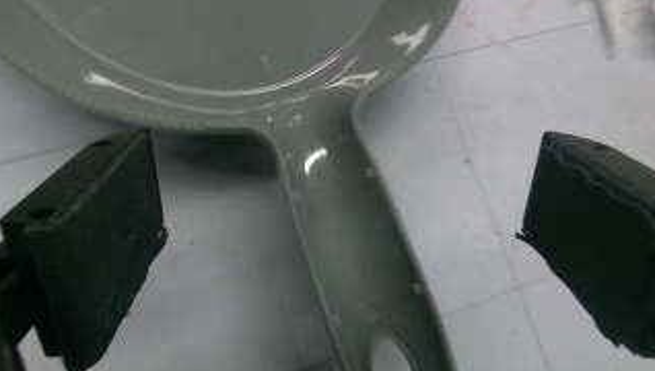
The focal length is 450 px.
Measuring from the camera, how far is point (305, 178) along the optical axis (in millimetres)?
140

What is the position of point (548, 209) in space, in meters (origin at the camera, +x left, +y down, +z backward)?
(-0.045, 0.005, -0.092)

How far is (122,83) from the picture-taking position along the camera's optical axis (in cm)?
15.3

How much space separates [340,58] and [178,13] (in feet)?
0.200

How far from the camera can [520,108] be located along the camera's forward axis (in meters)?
0.177

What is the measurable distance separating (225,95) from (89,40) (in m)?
0.050

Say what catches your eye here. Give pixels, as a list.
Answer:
- pan [351, 221]

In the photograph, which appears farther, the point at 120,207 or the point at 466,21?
the point at 466,21

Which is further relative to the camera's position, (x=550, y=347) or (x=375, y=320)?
(x=550, y=347)

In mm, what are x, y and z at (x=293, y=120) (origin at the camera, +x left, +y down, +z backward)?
(12, -22, -152)

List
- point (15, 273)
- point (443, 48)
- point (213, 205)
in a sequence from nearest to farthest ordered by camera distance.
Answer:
point (15, 273)
point (213, 205)
point (443, 48)

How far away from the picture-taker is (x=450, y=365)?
0.116 meters

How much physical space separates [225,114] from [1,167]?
0.241 feet

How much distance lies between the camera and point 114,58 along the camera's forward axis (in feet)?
0.505

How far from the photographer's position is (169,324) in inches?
5.48

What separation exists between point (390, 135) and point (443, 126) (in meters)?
0.022

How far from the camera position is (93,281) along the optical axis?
7.1 centimetres

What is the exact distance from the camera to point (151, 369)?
5.33 inches
